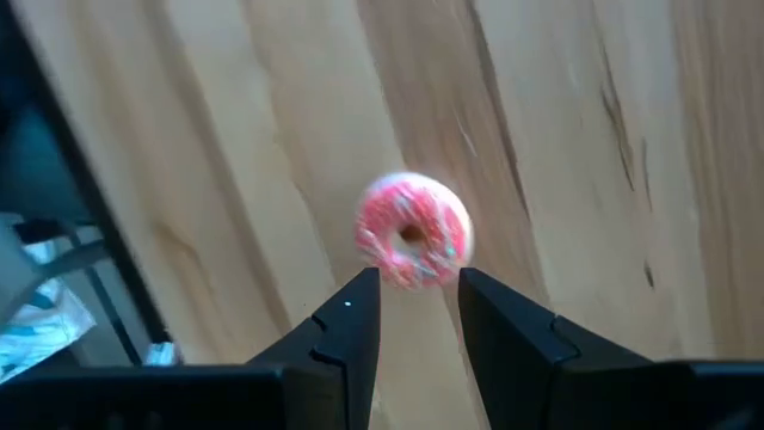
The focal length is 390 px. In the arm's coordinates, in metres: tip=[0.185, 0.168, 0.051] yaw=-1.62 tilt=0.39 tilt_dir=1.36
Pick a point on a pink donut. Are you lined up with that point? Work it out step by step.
Pink donut: at (412, 222)
Going straight down, the gripper lands at: (464, 227)
Offset right in the picture ≈ -0.020 m
Offset up in the picture ≈ 0.001 m
Picture right, in the arm's axes = (cos(yaw), sin(yaw)) = (cos(-1.62), sin(-1.62)) = (-0.049, -0.999)
Picture up, in the arm's axes = (-sin(yaw), cos(yaw)) = (0.999, -0.049)
Move = offset right × picture right + offset up × picture up = -0.020 × (-0.049, -0.999) + 0.001 × (0.999, -0.049) = (0.002, 0.020) m
Goal = tip + move = (0.185, 0.168) + (0.002, 0.020) = (0.187, 0.188) m
Distance to move = √(0.002² + 0.020²) = 0.02010 m
Lined up (within 0.02 m)? 0.02010 ≥ 0.02, so no
